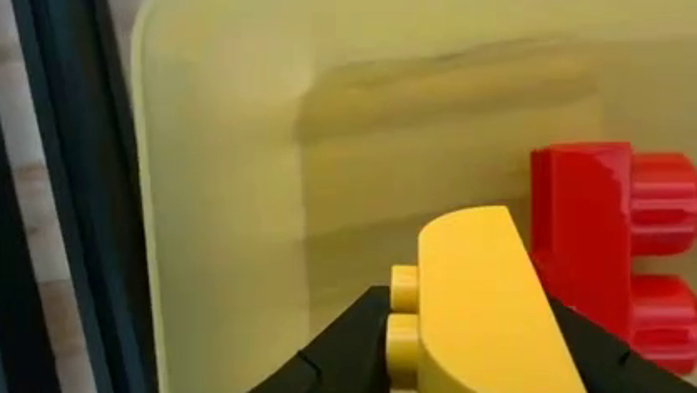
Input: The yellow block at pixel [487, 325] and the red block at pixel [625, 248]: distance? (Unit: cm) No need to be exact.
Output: 7
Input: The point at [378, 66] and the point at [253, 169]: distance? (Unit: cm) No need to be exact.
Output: 5
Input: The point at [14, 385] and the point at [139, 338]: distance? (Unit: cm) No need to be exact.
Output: 5
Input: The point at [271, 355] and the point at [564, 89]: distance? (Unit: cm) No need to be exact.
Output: 13
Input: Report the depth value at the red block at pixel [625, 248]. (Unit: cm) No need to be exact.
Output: 12
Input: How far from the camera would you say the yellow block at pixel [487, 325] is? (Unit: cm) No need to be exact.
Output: 7
